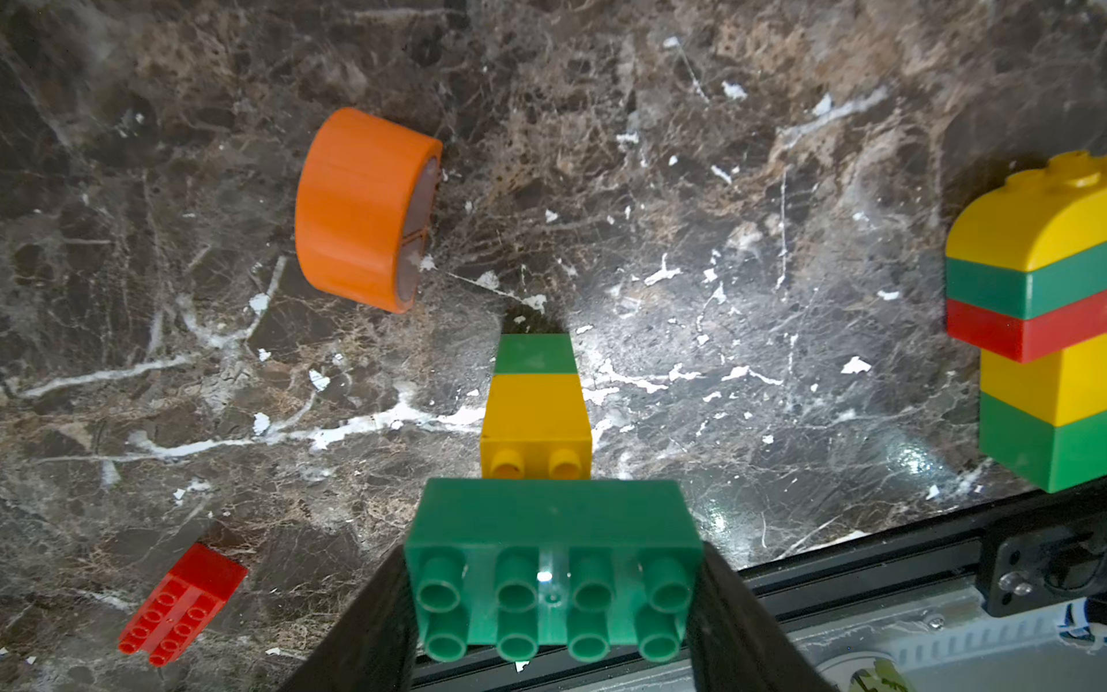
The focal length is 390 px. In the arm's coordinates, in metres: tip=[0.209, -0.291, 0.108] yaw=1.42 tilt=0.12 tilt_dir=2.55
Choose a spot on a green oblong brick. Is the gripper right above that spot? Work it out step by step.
Green oblong brick: at (528, 352)
Spot straight below the gripper: (549, 566)
Offset right in the picture ≈ -0.004 m
Offset up in the picture ≈ 0.025 m
Picture right, in the arm's axes = (cos(yaw), sin(yaw)) = (cos(1.42), sin(1.42)) = (0.150, 0.989)
Picture up, in the arm's axes = (-sin(yaw), cos(yaw)) = (-0.989, 0.150)
Move = offset right × picture right + offset up × picture up = -0.004 × (0.150, 0.989) + 0.025 × (-0.989, 0.150) = (-0.025, 0.000) m
Target = tip + move = (0.209, -0.291) + (-0.025, 0.000) = (0.184, -0.291) m
Distance to move = √((-0.025)² + 0.000²) = 0.025 m
Lined up (within 0.02 m)? 0.025 ≥ 0.02, so no
